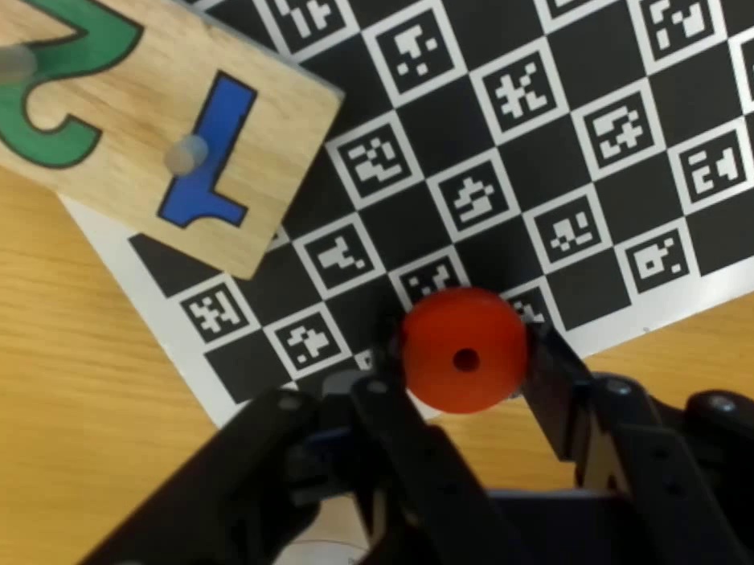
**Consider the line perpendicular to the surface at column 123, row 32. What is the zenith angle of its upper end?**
approx. 4°

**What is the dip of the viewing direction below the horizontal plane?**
approx. 63°

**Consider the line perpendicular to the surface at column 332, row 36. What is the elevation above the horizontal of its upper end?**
approx. 87°

